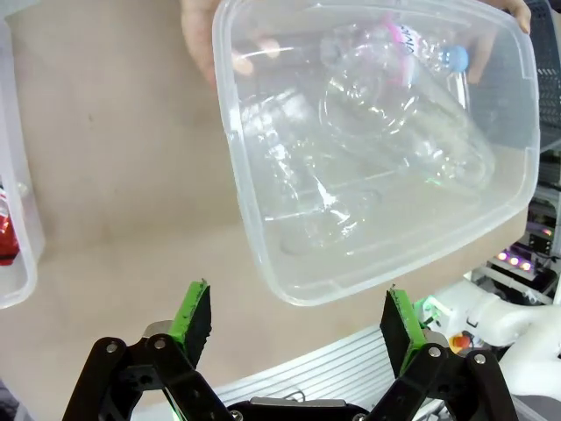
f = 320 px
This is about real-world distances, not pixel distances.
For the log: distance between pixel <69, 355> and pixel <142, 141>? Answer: 32.5cm
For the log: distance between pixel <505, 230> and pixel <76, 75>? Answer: 88.0cm
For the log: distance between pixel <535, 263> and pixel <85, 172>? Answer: 232.1cm
